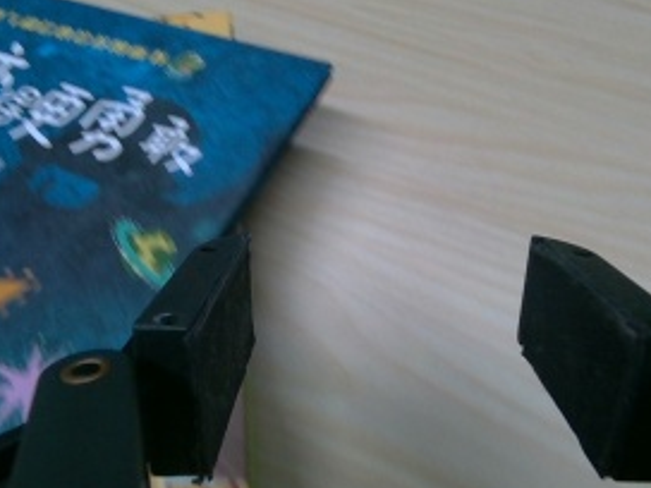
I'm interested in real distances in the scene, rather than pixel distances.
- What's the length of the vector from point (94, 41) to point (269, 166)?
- Roughly 4 inches
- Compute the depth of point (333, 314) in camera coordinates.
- Roughly 7 inches
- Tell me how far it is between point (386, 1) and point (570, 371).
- Roughly 10 inches
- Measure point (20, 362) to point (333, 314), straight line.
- Roughly 4 inches
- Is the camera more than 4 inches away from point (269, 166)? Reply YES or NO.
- YES
